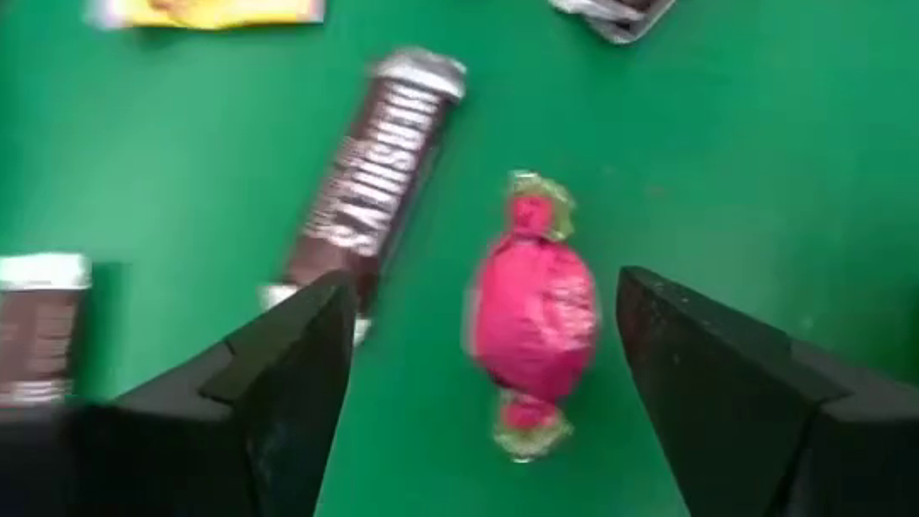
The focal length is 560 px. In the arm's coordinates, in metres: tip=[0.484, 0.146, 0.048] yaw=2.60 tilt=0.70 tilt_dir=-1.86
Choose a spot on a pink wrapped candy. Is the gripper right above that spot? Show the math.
Pink wrapped candy: at (531, 313)
Going straight down, the gripper lands at: (494, 317)
Error right in the image ≈ 0.009 m
Error up in the image ≈ 0.001 m
Image right, in the arm's axes = (cos(yaw), sin(yaw)) = (cos(2.60), sin(2.60)) = (-0.857, 0.516)
Image up, in the arm's axes = (-sin(yaw), cos(yaw)) = (-0.516, -0.857)
Move = error right · image right + error up · image up = 0.009 · (-0.857, 0.516) + 0.001 · (-0.516, -0.857) = (-0.008, 0.004) m
New position = tip + move = (0.484, 0.146) + (-0.008, 0.004) = (0.476, 0.150) m
Length of the move = √((-0.008)² + 0.004²) = 0.009 m
Lined up (within 0.02 m)? 0.009 < 0.02, so yes
